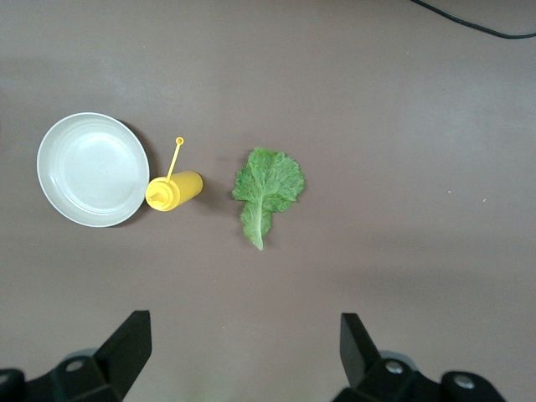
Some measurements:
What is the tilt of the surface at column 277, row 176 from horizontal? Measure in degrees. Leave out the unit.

14

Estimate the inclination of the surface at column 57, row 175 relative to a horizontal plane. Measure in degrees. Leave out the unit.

25

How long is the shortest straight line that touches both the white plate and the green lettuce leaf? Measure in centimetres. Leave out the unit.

15

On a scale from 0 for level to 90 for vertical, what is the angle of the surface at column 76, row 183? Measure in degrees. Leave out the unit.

2

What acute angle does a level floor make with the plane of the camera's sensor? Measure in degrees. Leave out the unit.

10

